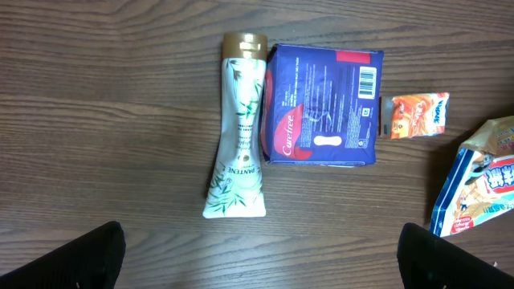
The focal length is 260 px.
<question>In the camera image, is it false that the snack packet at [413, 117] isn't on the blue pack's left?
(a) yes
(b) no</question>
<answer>b</answer>
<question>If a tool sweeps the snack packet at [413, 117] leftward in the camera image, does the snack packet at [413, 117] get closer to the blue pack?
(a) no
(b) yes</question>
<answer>b</answer>
